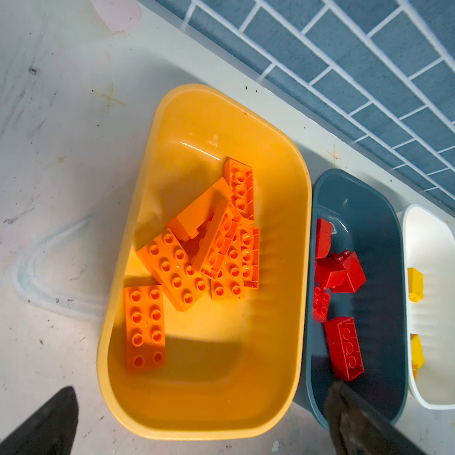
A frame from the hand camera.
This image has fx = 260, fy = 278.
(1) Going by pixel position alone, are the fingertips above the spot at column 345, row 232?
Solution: No.
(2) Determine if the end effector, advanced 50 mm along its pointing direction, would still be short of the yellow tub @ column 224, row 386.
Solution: Yes.
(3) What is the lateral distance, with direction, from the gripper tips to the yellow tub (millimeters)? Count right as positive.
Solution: 23
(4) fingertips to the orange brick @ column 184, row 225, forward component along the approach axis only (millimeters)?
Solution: 143
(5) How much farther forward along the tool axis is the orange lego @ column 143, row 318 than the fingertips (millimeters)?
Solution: 105
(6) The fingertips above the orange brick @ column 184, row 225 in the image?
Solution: No.
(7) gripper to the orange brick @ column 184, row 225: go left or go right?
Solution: left
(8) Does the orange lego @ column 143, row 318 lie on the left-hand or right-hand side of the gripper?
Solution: left
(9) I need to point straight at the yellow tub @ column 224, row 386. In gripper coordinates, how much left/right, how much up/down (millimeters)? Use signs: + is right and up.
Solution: 23, -132
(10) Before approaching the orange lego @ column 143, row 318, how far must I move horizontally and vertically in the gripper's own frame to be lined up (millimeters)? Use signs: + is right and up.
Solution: -47, -58
